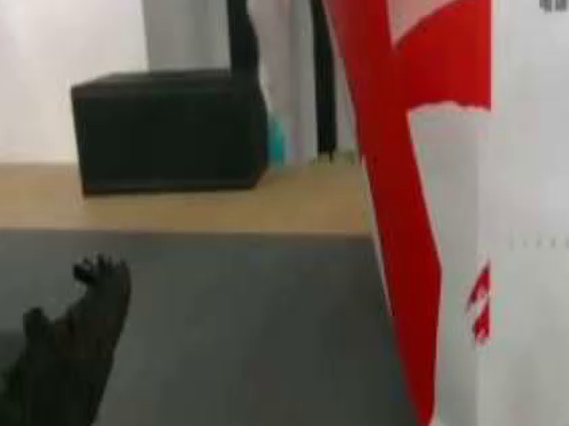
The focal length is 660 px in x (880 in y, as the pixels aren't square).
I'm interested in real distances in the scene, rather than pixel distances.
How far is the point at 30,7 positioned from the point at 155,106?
300mm

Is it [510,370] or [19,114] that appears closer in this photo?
[510,370]

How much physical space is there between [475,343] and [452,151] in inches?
2.10

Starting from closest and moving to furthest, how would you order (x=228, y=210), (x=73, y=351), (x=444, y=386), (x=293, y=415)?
1. (x=73, y=351)
2. (x=444, y=386)
3. (x=293, y=415)
4. (x=228, y=210)

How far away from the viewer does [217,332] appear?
0.443 m

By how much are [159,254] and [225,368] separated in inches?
7.90

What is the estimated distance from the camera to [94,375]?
11.1cm

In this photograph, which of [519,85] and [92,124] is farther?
[92,124]

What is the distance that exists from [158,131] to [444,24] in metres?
0.557

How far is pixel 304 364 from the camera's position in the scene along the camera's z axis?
1.297 ft

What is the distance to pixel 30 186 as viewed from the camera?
85.4 centimetres

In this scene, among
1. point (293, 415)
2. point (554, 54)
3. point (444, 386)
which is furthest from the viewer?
point (293, 415)

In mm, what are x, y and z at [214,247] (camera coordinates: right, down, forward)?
(-61, 24, 593)

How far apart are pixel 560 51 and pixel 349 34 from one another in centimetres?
9.1

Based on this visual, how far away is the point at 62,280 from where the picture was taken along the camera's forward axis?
0.554 metres

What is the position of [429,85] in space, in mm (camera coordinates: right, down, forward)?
(53, -35, 237)

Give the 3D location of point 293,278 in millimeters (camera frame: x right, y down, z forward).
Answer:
(9, 39, 515)

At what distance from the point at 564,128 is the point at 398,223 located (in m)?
0.073

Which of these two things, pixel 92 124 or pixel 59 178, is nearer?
pixel 92 124

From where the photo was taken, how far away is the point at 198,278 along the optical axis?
0.533 meters

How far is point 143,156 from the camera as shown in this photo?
0.759 metres

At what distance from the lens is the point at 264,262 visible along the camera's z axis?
550mm

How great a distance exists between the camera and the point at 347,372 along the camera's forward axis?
15.11 inches
